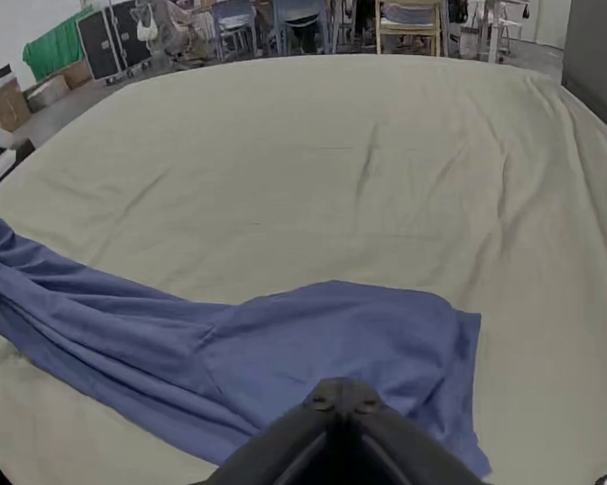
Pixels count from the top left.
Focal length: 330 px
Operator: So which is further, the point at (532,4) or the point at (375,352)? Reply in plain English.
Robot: My answer is the point at (532,4).
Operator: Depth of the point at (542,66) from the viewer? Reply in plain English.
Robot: Estimated at 289cm.
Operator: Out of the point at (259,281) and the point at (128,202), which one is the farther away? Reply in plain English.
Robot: The point at (128,202), it's more distant.
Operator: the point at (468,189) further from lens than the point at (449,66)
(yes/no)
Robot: no
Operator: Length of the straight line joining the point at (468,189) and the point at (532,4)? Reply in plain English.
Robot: They're about 624cm apart.
